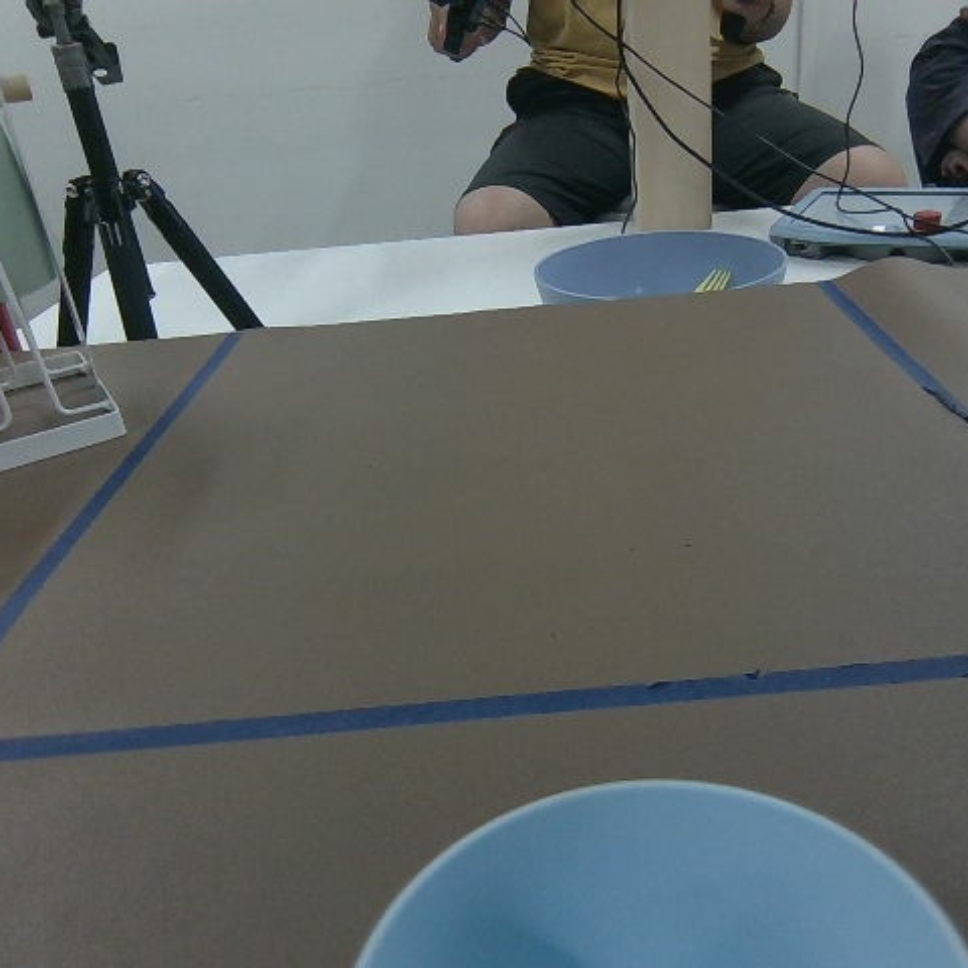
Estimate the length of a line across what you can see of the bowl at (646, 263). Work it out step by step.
Actual size ~ 19.7 cm
Edges: (535, 275), (782, 251)
Size in pixels = sqrt((782 - 535)**2 + (275 - 251)**2) = 248 px
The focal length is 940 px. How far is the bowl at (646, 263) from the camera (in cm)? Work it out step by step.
Distance from the camera = focal length * actual size / size in pixels = 940 * 19.7 / 248 = 74.7 cm
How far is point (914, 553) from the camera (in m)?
0.345
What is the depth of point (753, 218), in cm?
121.3
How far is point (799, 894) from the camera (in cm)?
15.4
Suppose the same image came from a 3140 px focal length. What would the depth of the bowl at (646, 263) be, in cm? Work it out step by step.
Distance from the camera = focal length * actual size / size in pixels = 3140 * 19.7 / 248 = 249.4 cm
